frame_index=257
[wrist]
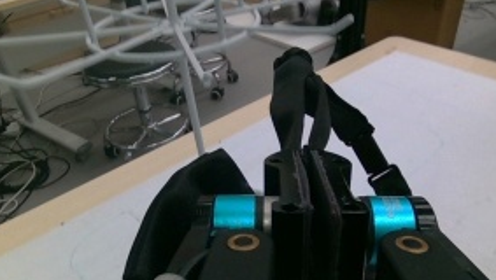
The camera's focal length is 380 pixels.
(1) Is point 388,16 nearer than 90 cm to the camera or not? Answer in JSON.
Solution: {"estimate": false}
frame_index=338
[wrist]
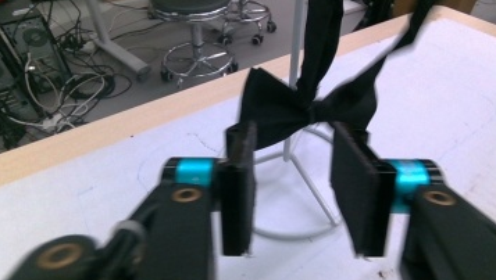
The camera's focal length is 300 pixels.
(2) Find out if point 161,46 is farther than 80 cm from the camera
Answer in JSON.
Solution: {"estimate": true}
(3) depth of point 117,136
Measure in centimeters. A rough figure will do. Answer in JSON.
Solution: {"estimate_cm": 35}
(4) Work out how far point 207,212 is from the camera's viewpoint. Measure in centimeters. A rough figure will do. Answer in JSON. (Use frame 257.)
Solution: {"estimate_cm": 9}
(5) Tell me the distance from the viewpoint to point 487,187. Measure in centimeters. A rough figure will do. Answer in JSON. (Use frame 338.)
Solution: {"estimate_cm": 28}
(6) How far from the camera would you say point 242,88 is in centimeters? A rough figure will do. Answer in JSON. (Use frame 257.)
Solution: {"estimate_cm": 201}
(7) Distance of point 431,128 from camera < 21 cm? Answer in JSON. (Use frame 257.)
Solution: {"estimate": false}
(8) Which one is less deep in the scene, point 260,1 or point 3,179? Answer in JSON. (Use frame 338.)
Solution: {"estimate": "point 3,179"}
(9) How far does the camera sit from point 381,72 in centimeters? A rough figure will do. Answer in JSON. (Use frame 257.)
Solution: {"estimate_cm": 61}
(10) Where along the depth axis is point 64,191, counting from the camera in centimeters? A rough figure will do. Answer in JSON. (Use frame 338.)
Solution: {"estimate_cm": 28}
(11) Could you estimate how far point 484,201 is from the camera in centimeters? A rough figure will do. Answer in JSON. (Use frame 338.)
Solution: {"estimate_cm": 26}
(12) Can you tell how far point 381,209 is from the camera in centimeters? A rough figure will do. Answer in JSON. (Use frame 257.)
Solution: {"estimate_cm": 8}
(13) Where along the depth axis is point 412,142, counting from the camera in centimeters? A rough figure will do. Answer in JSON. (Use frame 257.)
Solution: {"estimate_cm": 45}
